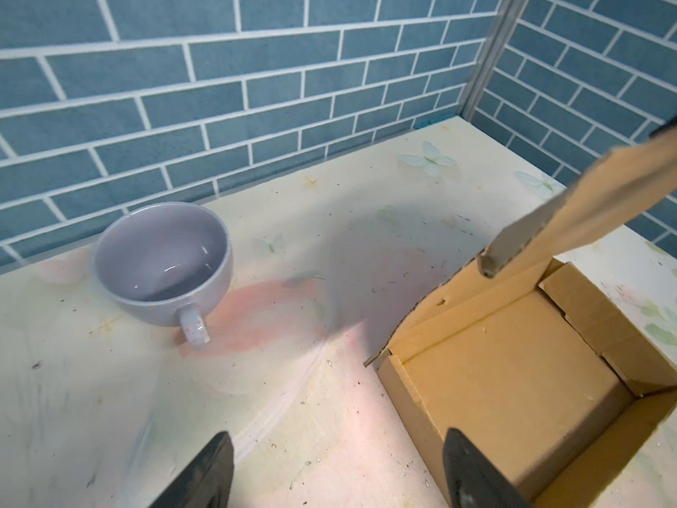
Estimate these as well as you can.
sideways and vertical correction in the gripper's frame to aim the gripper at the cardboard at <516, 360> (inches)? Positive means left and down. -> [-8.7, 5.8]
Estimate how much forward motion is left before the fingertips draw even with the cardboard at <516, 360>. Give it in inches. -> 7.8
